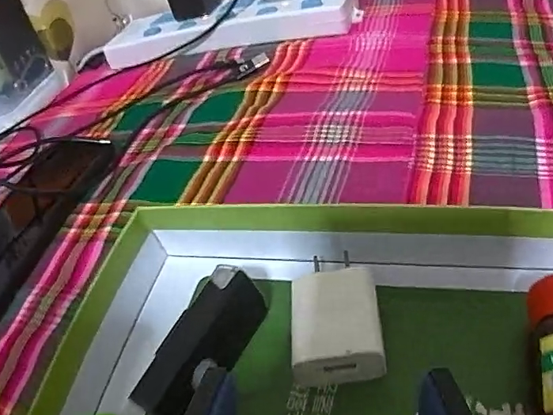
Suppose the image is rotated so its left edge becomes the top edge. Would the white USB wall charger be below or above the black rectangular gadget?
below
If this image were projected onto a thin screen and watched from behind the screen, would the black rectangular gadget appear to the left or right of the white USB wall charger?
right
